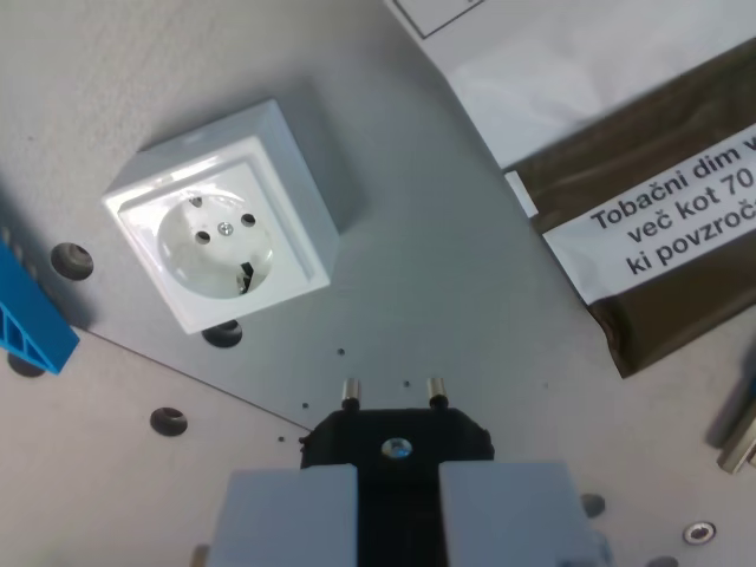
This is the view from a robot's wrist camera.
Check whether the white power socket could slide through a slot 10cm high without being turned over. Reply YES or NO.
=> YES
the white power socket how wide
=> I'd put it at 7.3cm.
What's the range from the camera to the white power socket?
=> About 26.7cm from the camera.
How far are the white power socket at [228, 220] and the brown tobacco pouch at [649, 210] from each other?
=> approx 16.1cm
